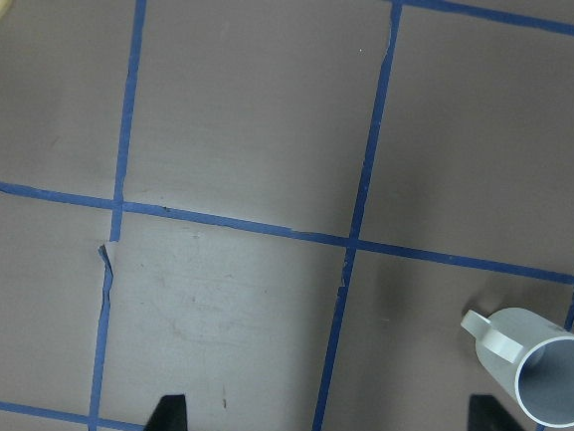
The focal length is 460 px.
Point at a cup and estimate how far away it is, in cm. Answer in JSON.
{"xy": [549, 368], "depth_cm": 46.1}
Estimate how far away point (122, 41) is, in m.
0.444
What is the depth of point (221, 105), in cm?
45.3
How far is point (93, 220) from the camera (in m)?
0.469
